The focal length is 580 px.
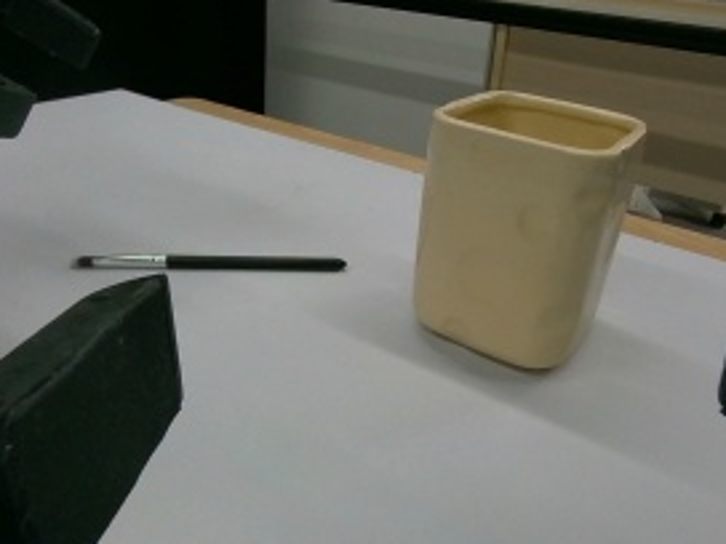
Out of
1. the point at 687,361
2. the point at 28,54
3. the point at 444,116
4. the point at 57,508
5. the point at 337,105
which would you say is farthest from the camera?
the point at 337,105

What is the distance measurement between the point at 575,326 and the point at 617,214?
5.3 cm

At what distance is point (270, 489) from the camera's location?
20.7 cm

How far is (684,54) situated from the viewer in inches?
47.07

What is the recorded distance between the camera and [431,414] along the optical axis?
0.790ft

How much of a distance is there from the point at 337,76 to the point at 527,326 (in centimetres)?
162.9

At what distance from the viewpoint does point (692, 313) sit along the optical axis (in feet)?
1.044

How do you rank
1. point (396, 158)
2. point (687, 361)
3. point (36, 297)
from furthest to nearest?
point (396, 158) > point (36, 297) > point (687, 361)

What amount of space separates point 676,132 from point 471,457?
1.311 m

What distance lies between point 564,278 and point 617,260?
0.163 m

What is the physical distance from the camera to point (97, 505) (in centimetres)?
7.2

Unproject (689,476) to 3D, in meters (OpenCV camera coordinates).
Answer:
(0.125, 0.078, 0.215)

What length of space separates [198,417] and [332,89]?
1663mm

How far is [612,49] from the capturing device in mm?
1278

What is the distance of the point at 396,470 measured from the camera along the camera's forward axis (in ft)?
0.707

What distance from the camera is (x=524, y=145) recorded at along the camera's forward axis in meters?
0.217

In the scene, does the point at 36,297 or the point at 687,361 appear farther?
the point at 36,297

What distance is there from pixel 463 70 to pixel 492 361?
1.372m

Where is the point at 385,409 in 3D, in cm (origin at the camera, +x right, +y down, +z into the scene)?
(1.0, 5.7, 24.3)

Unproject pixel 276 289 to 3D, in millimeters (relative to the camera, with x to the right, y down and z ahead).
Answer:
(-47, 9, 323)

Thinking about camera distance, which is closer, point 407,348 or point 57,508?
point 57,508

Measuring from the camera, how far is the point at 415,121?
5.414ft

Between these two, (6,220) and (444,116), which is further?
(6,220)
